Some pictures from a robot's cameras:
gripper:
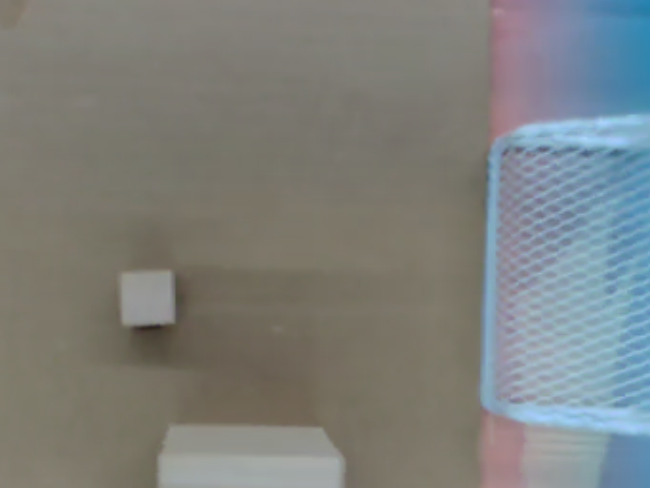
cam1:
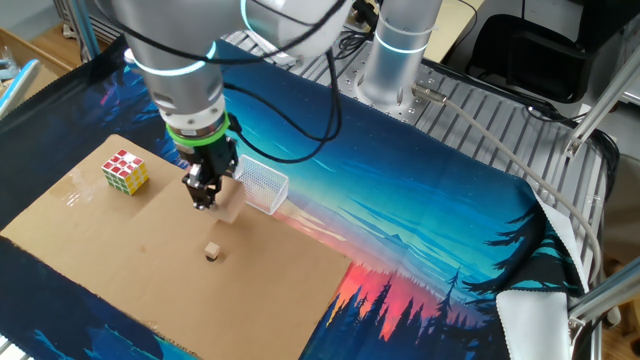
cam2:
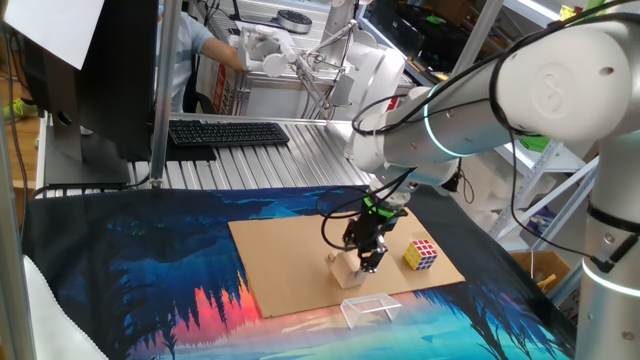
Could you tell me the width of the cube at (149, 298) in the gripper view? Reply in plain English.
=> The estimated width of the cube at (149, 298) in the gripper view is 2.1 centimeters.
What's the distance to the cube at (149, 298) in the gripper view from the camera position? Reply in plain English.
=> Measured from the camera, the cube at (149, 298) in the gripper view is 32.0 centimeters away.
